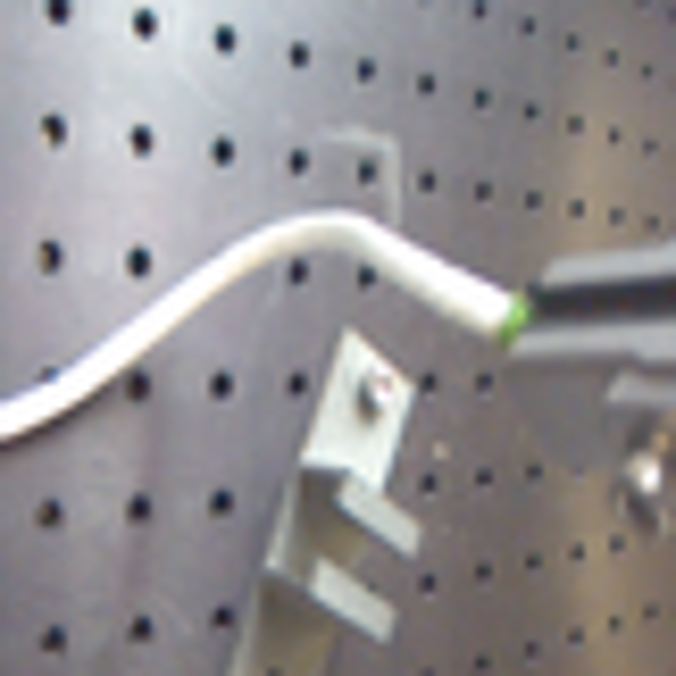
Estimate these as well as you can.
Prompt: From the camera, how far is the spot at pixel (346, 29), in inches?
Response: 10.6 inches

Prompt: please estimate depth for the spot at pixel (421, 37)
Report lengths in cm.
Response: 28.6 centimetres

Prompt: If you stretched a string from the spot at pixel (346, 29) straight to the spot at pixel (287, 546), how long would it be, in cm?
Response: 12.1 centimetres

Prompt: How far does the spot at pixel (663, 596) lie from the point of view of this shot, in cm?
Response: 36.0 centimetres

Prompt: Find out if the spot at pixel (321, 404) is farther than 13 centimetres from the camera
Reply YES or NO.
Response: YES

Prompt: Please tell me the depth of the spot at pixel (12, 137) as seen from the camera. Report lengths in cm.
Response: 21.1 centimetres

